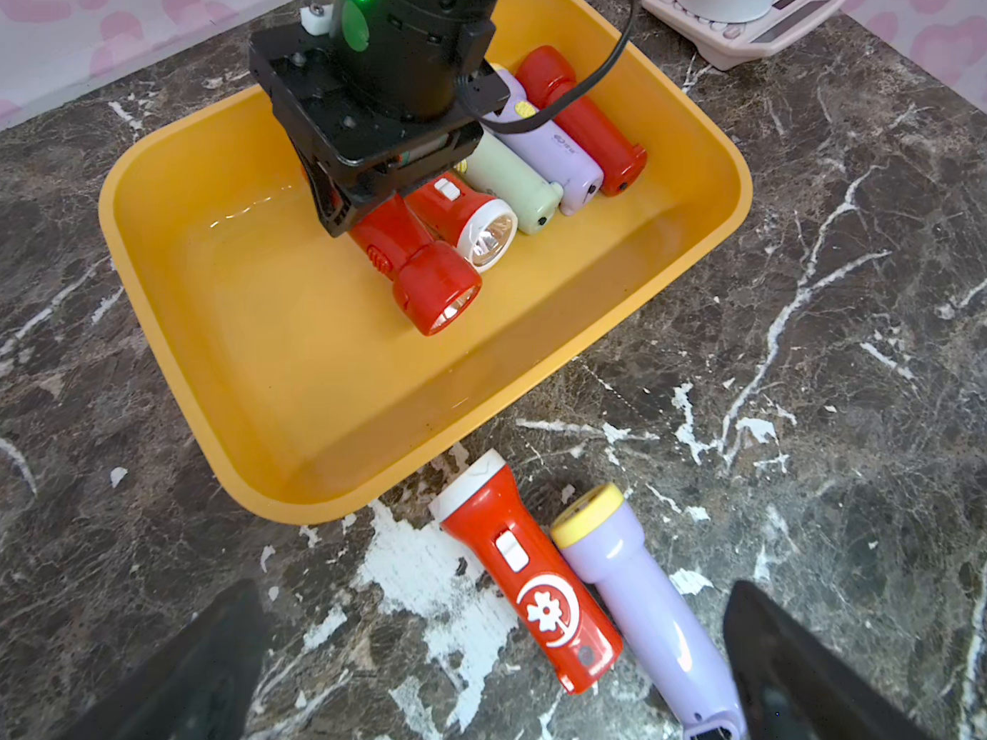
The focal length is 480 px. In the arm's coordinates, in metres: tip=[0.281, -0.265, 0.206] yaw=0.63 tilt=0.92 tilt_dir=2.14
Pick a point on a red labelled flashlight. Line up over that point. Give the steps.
Red labelled flashlight: pixel (527, 574)
Spot straight below the gripper: (470, 584)
Offset right in the image: about 0.027 m
Offset up in the image: about 0.005 m
Image right, in the arm's axes = (cos(yaw), sin(yaw)) = (cos(0.63), sin(0.63)) = (0.808, 0.589)
Image up, in the arm's axes = (-sin(yaw), cos(yaw)) = (-0.589, 0.808)
Move = offset right * image right + offset up * image up = 0.027 * (0.808, 0.589) + 0.005 * (-0.589, 0.808) = (0.019, 0.020) m
Target = tip + move = (0.281, -0.265) + (0.019, 0.020) = (0.300, -0.245) m
Length of the move = sqrt(0.019^2 + 0.020^2) = 0.028 m
Lined up to begin with (within 0.02 m)? 0.028 >= 0.02, so no
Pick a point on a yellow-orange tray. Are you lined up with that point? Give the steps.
Yellow-orange tray: pixel (281, 349)
Spot straight below the gripper: (470, 584)
Offset right in the image: about -0.126 m
Offset up in the image: about 0.129 m
Image right, in the arm's axes = (cos(yaw), sin(yaw)) = (cos(0.63), sin(0.63)) = (0.808, 0.589)
Image up, in the arm's axes = (-sin(yaw), cos(yaw)) = (-0.589, 0.808)
Move = offset right * image right + offset up * image up = -0.126 * (0.808, 0.589) + 0.129 * (-0.589, 0.808) = (-0.178, 0.030) m
Target = tip + move = (0.281, -0.265) + (-0.178, 0.030) = (0.103, -0.235) m
Length of the move = sqrt((-0.178)^2 + 0.030^2) = 0.181 m
Lined up (within 0.02 m)? 0.181 >= 0.02, so no
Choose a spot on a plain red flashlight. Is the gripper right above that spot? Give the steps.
Plain red flashlight: pixel (423, 278)
Spot straight below the gripper: (470, 584)
Offset right in the image: about -0.030 m
Offset up in the image: about 0.143 m
Image right, in the arm's axes = (cos(yaw), sin(yaw)) = (cos(0.63), sin(0.63)) = (0.808, 0.589)
Image up, in the arm's axes = (-sin(yaw), cos(yaw)) = (-0.589, 0.808)
Move = offset right * image right + offset up * image up = -0.030 * (0.808, 0.589) + 0.143 * (-0.589, 0.808) = (-0.108, 0.098) m
Target = tip + move = (0.281, -0.265) + (-0.108, 0.098) = (0.173, -0.167) m
Length of the move = sqrt((-0.108)^2 + 0.098^2) = 0.146 m
Lined up (within 0.02 m)? 0.146 >= 0.02, so no
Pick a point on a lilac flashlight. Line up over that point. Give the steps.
Lilac flashlight: pixel (652, 603)
Spot straight below the gripper: (470, 584)
Offset right in the image: about 0.092 m
Offset up in the image: about -0.008 m
Image right, in the arm's axes = (cos(yaw), sin(yaw)) = (cos(0.63), sin(0.63)) = (0.808, 0.589)
Image up, in the arm's axes = (-sin(yaw), cos(yaw)) = (-0.589, 0.808)
Move = offset right * image right + offset up * image up = 0.092 * (0.808, 0.589) + (-0.008) * (-0.589, 0.808) = (0.079, 0.048) m
Target = tip + move = (0.281, -0.265) + (0.079, 0.048) = (0.360, -0.217) m
Length of the move = sqrt(0.079^2 + 0.048^2) = 0.092 m
Lined up to begin with (within 0.02 m)? 0.092 >= 0.02, so no
